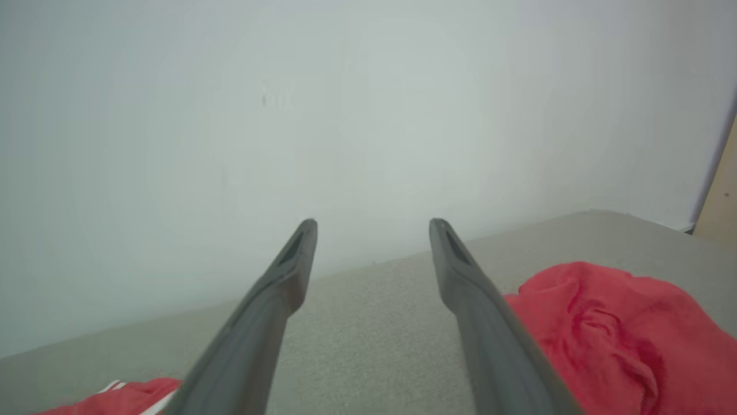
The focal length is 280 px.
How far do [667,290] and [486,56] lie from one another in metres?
0.501

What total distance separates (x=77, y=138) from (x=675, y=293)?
2.303 feet

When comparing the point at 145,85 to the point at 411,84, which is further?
the point at 411,84

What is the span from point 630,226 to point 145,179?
83.9 cm

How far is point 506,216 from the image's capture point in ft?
2.287

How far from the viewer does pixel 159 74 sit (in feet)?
1.266

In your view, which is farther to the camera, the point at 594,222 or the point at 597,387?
the point at 594,222

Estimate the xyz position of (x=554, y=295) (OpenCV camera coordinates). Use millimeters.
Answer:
(140, 55, 205)

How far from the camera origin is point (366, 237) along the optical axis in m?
0.588

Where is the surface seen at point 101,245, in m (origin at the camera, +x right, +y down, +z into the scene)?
(-0.432, 0.038, 0.435)

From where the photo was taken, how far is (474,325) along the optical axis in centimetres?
7.2

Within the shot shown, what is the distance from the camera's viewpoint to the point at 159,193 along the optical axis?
43.9 cm

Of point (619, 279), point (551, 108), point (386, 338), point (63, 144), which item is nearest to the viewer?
point (619, 279)

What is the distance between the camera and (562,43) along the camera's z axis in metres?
0.577

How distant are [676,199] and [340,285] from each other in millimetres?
1284

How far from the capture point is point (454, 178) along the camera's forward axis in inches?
23.96

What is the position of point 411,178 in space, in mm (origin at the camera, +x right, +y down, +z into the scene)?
(91, -88, 576)

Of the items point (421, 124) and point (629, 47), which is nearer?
point (421, 124)

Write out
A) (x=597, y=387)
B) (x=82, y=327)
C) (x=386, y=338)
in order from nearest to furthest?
(x=597, y=387)
(x=386, y=338)
(x=82, y=327)

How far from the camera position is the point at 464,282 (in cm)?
8.0

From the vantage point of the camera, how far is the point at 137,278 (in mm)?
469

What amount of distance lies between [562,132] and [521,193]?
17.6cm

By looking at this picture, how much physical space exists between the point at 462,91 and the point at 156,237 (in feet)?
2.023
